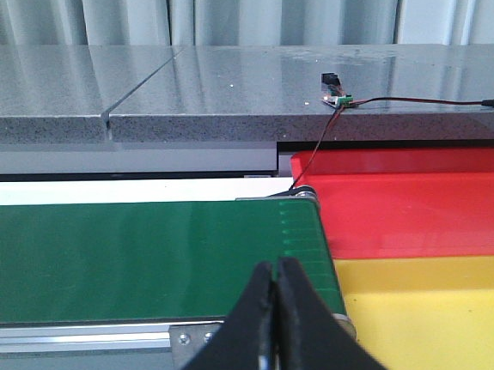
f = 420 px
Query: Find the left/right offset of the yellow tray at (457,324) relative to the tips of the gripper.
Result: It comes to 14.4 centimeters right.
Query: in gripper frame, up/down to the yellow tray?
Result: Estimate: 15.6 centimeters down.
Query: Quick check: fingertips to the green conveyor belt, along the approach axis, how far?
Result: About 16.8 centimeters.
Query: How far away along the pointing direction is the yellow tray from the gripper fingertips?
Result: Roughly 17.3 centimeters ahead of the tips.
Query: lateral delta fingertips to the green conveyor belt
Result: About 12.2 centimeters left.
